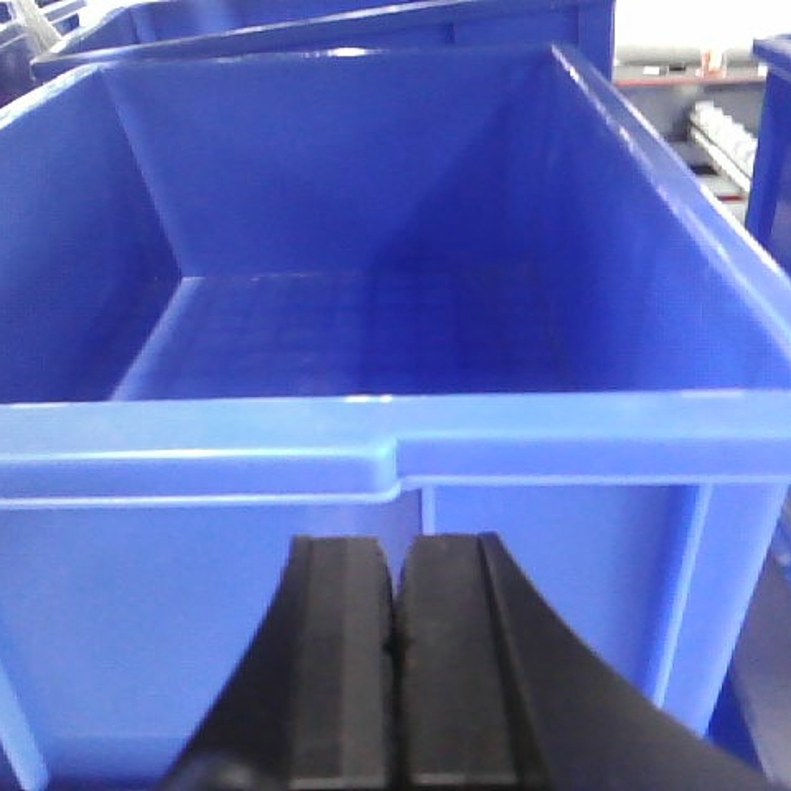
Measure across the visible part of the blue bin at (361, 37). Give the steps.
Actual size: about 46.7 cm
Edges: (64, 40), (611, 36)
Size in pixels = sqrt((611 - 64)^2 + (40 - 36)^2) = 547 px
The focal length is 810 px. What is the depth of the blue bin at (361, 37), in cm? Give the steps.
Distance from the camera = focal length * actual size / size in pixels = 810 * 46.7 / 547 = 69.2 cm
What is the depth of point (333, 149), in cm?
61.6
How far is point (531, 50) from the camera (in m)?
0.58
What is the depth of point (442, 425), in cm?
18.6
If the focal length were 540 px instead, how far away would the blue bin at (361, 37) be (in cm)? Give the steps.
Distance from the camera = focal length * actual size / size in pixels = 540 * 46.7 / 547 = 46.1 cm
